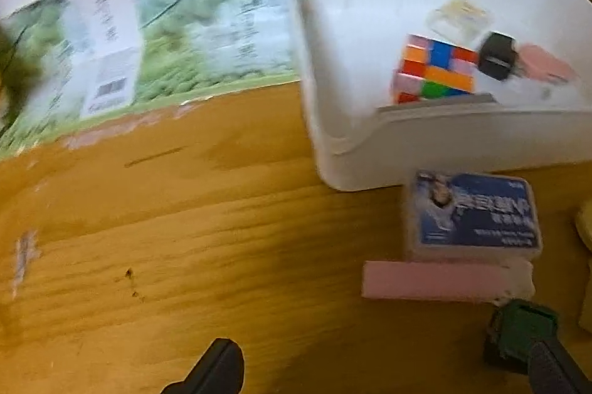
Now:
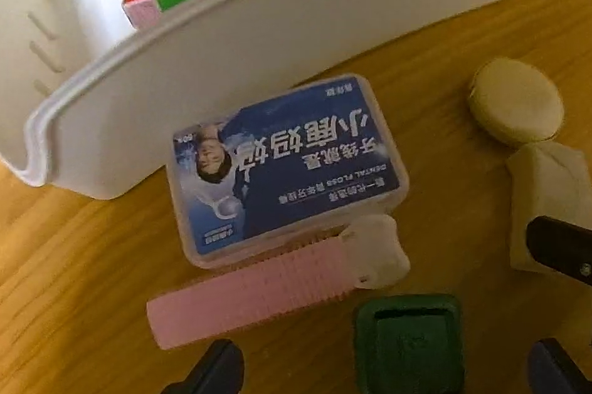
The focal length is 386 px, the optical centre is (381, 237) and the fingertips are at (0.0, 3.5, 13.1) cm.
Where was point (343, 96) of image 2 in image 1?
[517, 189]
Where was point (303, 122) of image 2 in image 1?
[494, 195]
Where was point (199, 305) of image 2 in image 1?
[405, 276]
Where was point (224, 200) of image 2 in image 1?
[444, 219]
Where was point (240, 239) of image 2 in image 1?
[449, 243]
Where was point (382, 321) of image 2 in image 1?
[520, 310]
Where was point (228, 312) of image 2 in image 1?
[424, 285]
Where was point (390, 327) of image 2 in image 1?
[523, 315]
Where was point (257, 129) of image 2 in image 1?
[469, 188]
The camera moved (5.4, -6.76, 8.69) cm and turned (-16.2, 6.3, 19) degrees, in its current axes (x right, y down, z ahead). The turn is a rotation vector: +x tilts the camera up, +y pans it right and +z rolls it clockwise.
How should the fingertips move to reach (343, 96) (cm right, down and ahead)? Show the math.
In image 1: (517, 189)
Lens distortion: too large to triangulate
Depth ~ 14.6 cm
Right of the camera ~ -1.5 cm
Down from the camera ~ -5.6 cm
From the fingertips = (right, down, depth) - fingertips = (-1.5, -5.6, 14.6) - (0.0, 3.5, 13.1) = (-1.5, -9.1, 1.5) cm
Between the fingers? no
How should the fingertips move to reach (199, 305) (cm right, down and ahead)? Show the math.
In image 1: (405, 276)
Lens distortion: too large to triangulate
Depth ~ 13.2 cm
Right of the camera ~ -6.9 cm
Down from the camera ~ 2.6 cm
From the fingertips = (right, down, depth) - fingertips = (-6.9, 2.6, 13.2) - (0.0, 3.5, 13.1) = (-6.9, -0.9, 0.1) cm
Between the fingers? no
